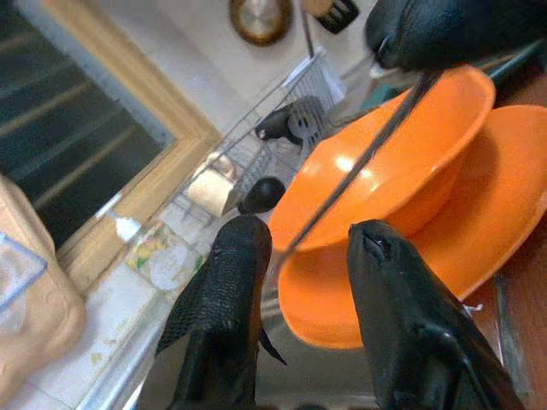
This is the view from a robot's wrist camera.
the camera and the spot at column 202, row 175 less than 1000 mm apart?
yes

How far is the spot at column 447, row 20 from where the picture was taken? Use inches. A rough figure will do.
I'd say 3 in.

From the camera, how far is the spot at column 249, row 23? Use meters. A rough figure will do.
Roughly 0.75 m.

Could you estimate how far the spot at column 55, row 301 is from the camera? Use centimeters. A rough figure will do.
About 45 cm.

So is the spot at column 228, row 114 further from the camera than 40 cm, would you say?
yes

